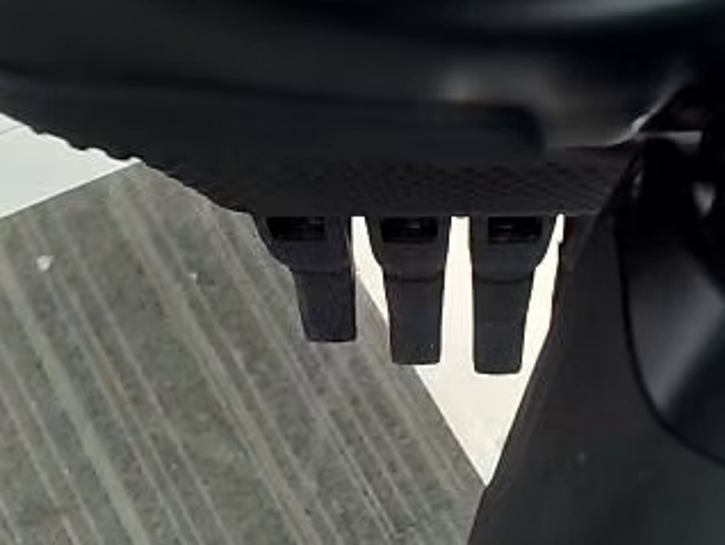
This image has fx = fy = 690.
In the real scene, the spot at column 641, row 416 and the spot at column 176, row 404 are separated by 574 mm, point to point.
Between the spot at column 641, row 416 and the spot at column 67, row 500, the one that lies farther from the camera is the spot at column 67, row 500.
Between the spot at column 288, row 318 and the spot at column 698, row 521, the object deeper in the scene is the spot at column 288, row 318.
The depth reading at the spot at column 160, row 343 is 615 mm.
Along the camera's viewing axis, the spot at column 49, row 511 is 567 mm out.
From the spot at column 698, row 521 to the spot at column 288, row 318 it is 572 mm.
